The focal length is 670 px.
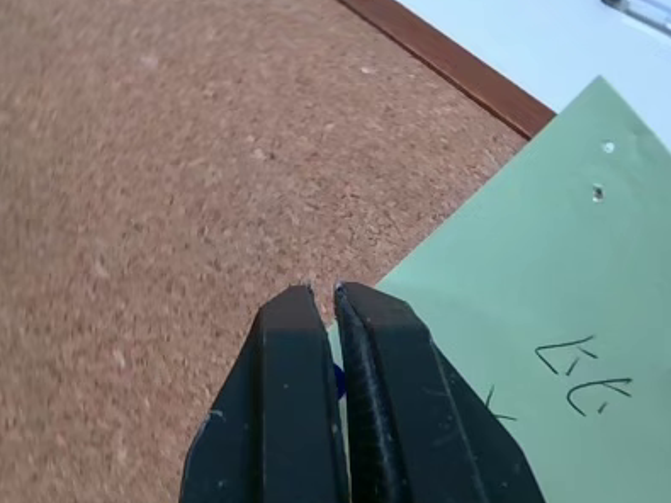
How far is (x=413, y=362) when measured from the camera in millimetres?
75

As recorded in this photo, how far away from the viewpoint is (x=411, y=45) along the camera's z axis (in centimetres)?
24.7

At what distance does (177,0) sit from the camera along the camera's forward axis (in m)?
0.238

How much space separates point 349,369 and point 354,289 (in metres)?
0.018

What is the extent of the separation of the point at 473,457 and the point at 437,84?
191mm

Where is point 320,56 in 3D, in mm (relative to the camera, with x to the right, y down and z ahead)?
(-6, -68, 235)

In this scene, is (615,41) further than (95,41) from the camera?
Yes

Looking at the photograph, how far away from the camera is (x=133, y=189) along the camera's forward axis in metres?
0.183

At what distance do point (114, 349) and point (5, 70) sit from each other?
0.348 feet

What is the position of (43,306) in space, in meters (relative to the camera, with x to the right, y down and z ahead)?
(-0.071, 0.014, 0.155)

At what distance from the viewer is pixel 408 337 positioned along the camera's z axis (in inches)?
3.11

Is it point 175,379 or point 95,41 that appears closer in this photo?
point 175,379

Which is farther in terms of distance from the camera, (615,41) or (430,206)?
(615,41)

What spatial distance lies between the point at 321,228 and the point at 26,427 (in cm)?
9.2

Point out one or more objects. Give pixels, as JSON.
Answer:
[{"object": "green note", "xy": [607, 371]}]

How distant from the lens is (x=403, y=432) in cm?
6.6

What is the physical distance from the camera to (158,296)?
0.539ft

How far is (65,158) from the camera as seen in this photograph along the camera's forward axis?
184 millimetres
